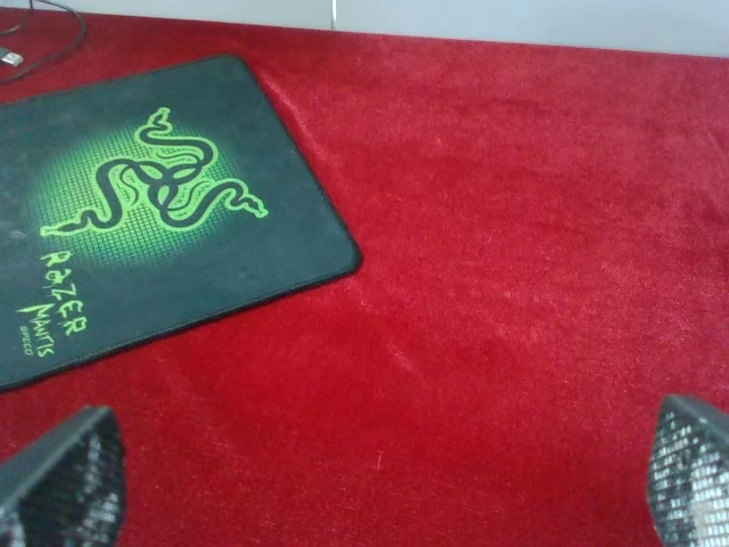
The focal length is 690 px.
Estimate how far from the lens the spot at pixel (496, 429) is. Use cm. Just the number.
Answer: 40.0
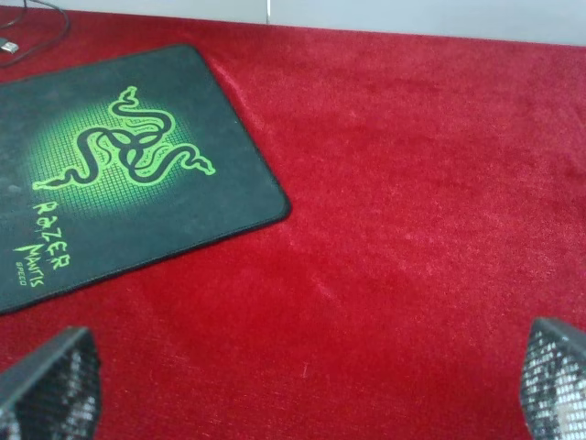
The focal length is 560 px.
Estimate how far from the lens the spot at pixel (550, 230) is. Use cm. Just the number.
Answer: 46.9
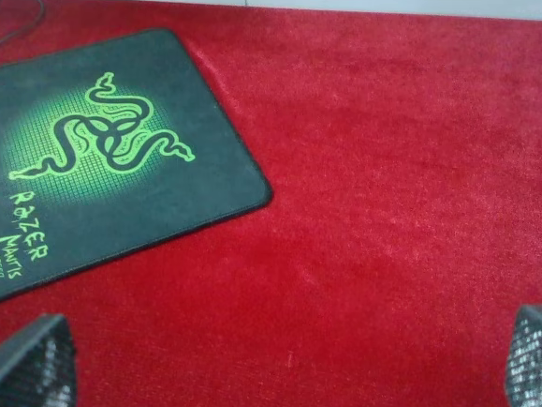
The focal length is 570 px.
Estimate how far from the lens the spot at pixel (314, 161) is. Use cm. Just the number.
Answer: 50.1
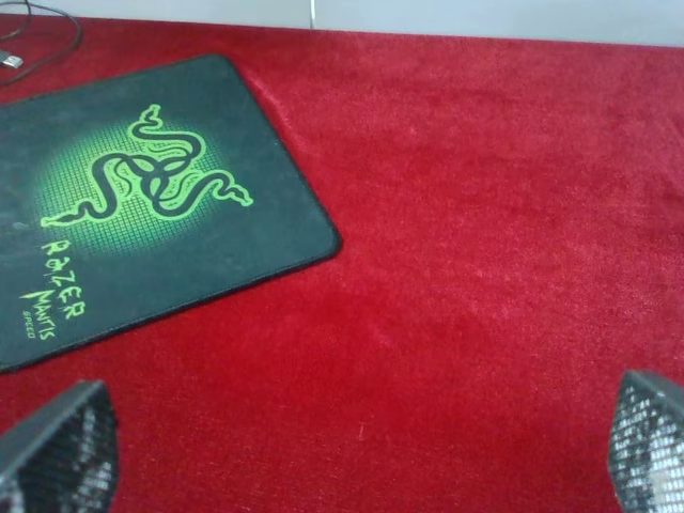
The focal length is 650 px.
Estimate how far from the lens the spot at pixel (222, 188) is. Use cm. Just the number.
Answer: 51.0
